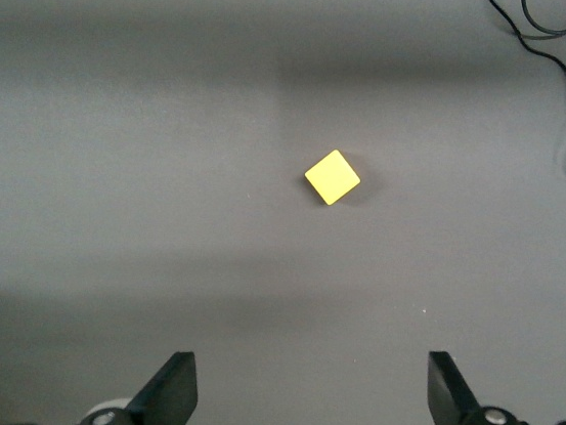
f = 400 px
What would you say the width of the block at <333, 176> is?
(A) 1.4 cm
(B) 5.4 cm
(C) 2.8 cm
(B) 5.4 cm
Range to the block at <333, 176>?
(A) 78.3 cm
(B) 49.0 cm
(B) 49.0 cm
